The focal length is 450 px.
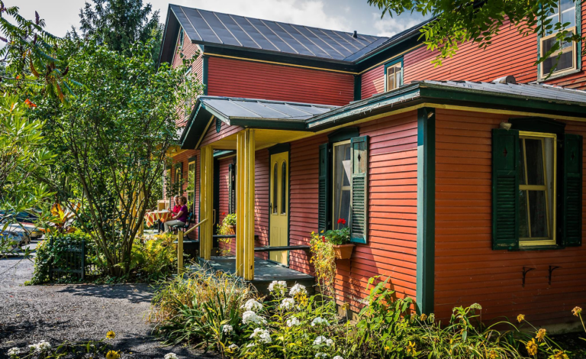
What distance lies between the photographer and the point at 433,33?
740cm

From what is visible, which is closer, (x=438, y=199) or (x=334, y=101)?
(x=438, y=199)

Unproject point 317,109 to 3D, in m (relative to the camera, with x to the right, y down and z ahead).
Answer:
(0.48, -1.40, 9.01)

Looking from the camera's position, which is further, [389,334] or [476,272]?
[476,272]

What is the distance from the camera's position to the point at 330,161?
8.04 m

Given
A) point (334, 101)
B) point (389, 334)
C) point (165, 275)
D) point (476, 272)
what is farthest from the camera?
point (334, 101)

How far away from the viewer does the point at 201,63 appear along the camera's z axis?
1489 cm

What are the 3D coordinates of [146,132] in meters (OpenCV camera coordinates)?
(-3.42, -1.09, 10.48)

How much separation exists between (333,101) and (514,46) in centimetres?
684

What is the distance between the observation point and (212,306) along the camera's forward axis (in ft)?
20.0

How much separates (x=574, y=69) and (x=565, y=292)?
4584 mm

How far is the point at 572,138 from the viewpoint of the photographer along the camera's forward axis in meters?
6.79

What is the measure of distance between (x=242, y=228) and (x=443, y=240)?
12.5 feet

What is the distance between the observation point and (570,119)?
22.4ft

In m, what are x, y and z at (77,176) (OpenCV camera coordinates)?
(-4.96, -0.06, 10.37)

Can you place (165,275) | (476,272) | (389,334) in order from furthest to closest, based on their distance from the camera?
(165,275)
(476,272)
(389,334)

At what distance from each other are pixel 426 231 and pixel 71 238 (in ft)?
27.6

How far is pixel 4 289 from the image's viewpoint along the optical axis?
9.38 m

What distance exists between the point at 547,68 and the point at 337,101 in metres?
7.73

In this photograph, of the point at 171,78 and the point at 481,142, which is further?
the point at 171,78

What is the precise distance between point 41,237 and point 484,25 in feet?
63.4

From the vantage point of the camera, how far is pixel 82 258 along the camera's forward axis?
1038 cm

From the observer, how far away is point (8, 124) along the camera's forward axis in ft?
15.9
